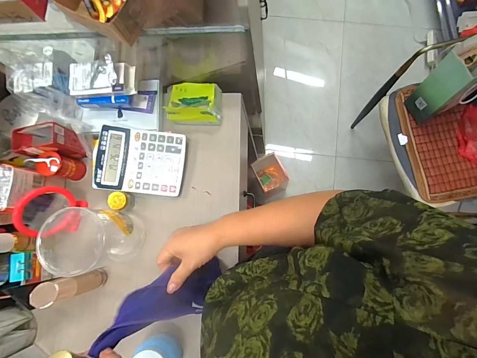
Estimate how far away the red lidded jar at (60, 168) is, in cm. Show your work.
Edges: (34, 162), (86, 170)
Real size ≈ 11.3 cm
Apparent size = √((86 - 34)² + (170 - 162)²) = 53 px
Focal length ≈ 270 px
Depth = focal length × real size / apparent size = 270 × 11.3 / 53 = 57.6 cm
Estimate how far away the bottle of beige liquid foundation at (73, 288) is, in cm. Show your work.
Edges: (28, 301), (106, 272)
Real size ≈ 15.8 cm
Apparent size = √((106 - 28)² + (301 - 272)²) = 83 px
Depth = focal length × real size / apparent size = 270 × 15.8 / 83 = 51.4 cm
